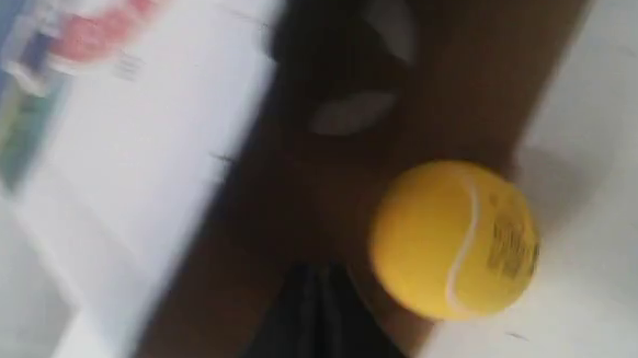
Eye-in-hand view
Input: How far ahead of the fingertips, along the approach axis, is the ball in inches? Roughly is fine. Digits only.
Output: 2
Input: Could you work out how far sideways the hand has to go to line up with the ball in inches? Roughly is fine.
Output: right by 2
